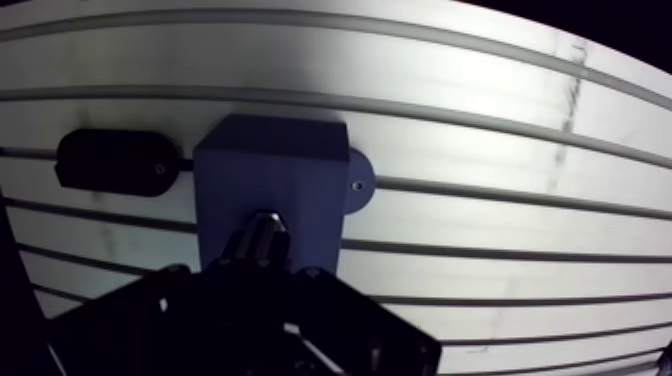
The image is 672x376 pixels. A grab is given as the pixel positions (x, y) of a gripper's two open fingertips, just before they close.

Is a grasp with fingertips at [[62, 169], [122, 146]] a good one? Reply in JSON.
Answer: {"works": false, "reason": "finger_hits_object"}

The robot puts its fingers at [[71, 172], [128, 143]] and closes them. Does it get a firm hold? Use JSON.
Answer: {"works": false, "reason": "too_narrow"}

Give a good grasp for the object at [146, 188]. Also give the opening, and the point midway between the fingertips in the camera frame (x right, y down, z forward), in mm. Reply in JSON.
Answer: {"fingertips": [[110, 99], [124, 215]], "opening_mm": 89, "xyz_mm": [-154, -27, 242]}

